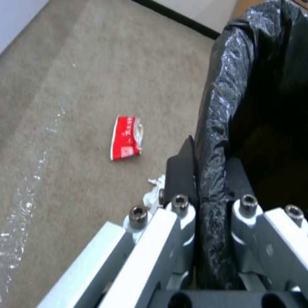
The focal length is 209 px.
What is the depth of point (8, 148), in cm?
54.3
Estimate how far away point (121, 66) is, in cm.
95.1
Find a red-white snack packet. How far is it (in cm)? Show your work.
Pixel: (126, 136)
Endpoints: (125, 157), (129, 116)
Size in pixels = √((129 − 125)² + (157 − 116)²) = 41 px
Actual size ≈ 14.4 cm
Depth = focal length × actual size ÷ size in pixels = 209 × 14.4 ÷ 41 = 73.4 cm
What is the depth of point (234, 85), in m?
0.11
